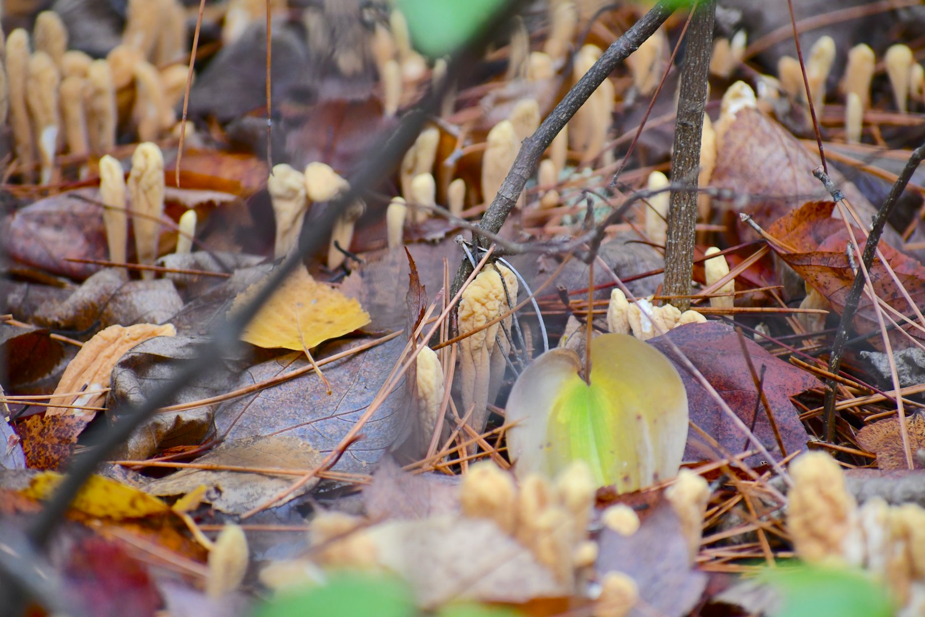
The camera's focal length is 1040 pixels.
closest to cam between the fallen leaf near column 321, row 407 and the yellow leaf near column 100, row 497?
the yellow leaf
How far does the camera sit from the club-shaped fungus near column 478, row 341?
approx. 36.2 cm
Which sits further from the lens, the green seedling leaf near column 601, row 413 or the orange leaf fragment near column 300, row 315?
the orange leaf fragment
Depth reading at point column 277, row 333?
approx. 39.3 cm
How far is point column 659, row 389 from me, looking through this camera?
approx. 31.3 cm
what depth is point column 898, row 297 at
approx. 40.6 cm
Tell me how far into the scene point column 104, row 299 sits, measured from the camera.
approx. 45.4 cm
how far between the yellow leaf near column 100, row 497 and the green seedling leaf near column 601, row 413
approx. 14.7 cm
